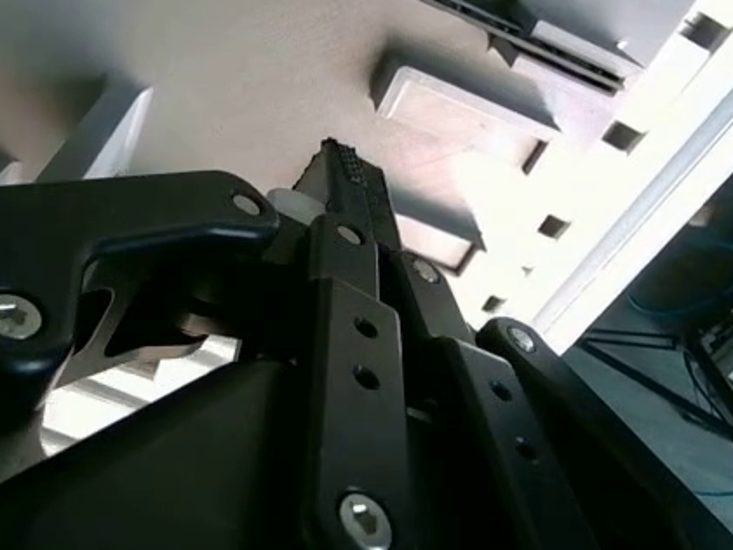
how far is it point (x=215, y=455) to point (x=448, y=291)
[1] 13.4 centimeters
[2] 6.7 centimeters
[2] 6.7 centimeters
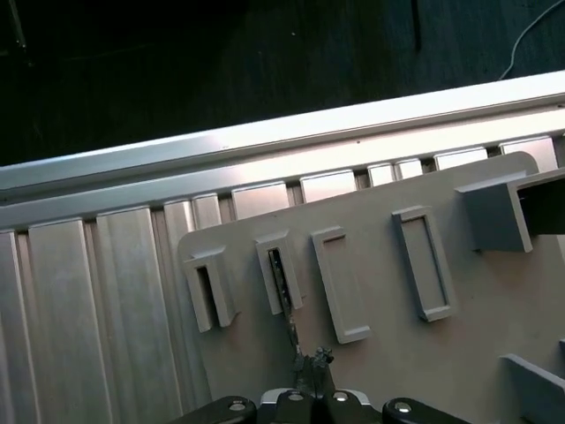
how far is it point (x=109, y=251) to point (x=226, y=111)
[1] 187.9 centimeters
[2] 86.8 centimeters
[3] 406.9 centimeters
[2] 86.8 centimeters
